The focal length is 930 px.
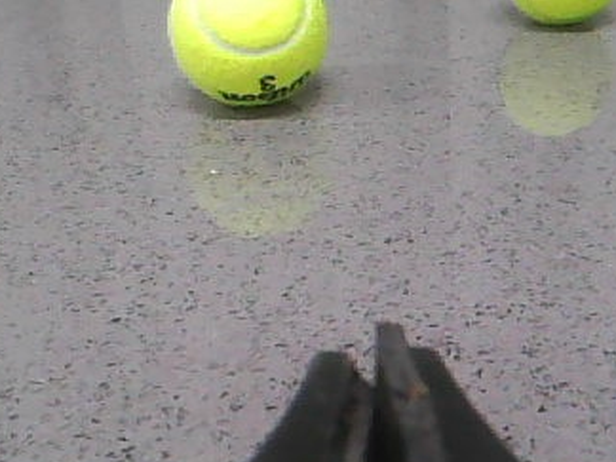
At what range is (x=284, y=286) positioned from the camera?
0.276 metres

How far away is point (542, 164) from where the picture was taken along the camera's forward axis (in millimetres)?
342

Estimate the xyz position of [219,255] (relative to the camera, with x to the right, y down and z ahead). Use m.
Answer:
(-0.027, 0.008, 0.294)

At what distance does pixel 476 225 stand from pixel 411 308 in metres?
0.053

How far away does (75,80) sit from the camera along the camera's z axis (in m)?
0.447

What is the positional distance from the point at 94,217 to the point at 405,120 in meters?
0.136

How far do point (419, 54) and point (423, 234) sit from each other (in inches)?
7.47

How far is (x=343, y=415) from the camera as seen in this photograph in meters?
0.101

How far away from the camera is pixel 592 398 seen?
0.730 feet

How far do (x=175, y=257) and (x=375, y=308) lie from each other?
0.227ft

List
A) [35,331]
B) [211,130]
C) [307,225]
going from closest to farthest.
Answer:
[35,331]
[307,225]
[211,130]

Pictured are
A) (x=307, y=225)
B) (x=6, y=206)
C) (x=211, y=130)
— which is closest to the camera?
(x=307, y=225)

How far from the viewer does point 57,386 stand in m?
0.241

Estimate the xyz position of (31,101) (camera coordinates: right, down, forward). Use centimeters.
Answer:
(-12.3, -5.8, 42.4)

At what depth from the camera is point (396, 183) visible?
33.4 cm

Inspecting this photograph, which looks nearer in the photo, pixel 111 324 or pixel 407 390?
pixel 407 390

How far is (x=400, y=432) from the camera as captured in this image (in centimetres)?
9.7

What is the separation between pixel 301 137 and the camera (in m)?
0.375

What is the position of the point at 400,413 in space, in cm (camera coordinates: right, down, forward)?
(1.0, 1.9, 10.0)

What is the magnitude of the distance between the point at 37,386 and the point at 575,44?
33.2cm

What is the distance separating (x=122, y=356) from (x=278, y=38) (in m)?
0.167

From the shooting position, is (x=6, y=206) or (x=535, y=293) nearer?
(x=535, y=293)

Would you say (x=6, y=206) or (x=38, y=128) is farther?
(x=38, y=128)
